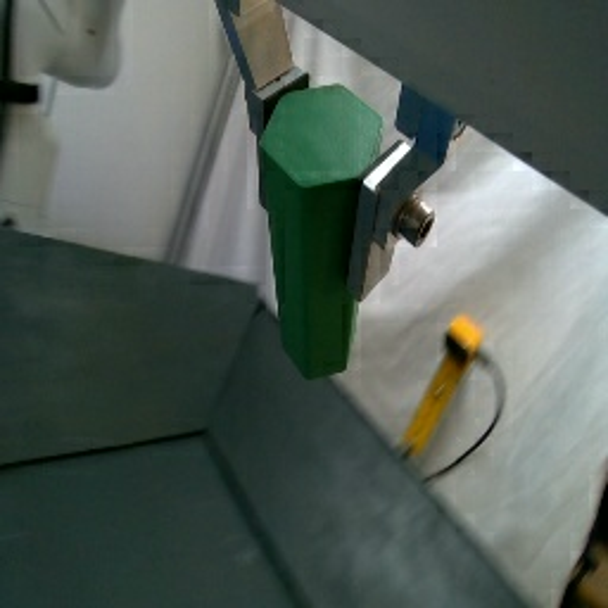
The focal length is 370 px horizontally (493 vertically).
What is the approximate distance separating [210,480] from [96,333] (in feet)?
0.741

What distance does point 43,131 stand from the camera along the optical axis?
51.4 centimetres

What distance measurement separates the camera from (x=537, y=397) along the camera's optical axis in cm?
50.2

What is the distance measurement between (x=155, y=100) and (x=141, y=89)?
4.0cm

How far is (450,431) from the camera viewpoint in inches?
24.25

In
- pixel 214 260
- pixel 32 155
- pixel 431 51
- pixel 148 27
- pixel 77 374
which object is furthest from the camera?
pixel 214 260

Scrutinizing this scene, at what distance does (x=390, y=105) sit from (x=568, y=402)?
1.600 feet

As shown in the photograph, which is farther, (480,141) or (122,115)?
(122,115)

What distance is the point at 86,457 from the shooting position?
0.474 meters

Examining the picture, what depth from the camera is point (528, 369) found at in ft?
1.749

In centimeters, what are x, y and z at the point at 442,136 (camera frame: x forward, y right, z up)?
(9.5, 3.7, 3.3)

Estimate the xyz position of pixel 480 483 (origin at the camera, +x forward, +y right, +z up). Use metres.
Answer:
(0.533, 0.266, -0.192)

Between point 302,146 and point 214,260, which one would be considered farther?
point 214,260

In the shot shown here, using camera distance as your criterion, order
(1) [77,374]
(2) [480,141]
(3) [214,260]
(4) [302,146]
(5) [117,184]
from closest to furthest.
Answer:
1. (4) [302,146]
2. (1) [77,374]
3. (2) [480,141]
4. (5) [117,184]
5. (3) [214,260]

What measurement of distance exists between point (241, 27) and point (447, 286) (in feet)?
1.843

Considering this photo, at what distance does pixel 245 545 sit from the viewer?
19.66 inches

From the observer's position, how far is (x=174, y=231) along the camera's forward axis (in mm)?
1051

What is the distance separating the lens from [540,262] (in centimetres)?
53.8

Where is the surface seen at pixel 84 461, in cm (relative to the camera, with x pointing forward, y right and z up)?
(46.8, -27.0, -14.8)

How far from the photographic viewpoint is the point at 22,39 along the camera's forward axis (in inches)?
17.42

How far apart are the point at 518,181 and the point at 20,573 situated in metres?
0.724

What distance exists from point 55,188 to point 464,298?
2.731 feet

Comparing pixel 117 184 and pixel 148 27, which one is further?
pixel 117 184
